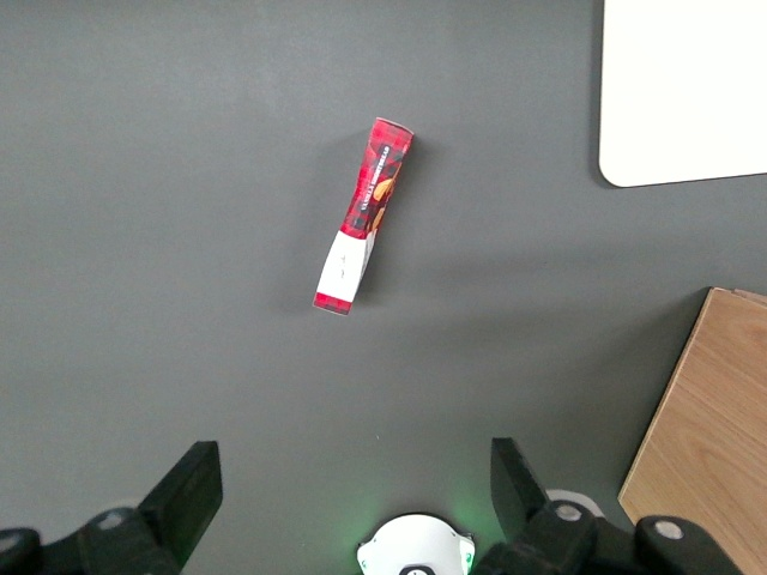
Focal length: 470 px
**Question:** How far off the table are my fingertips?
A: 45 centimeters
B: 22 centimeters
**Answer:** A

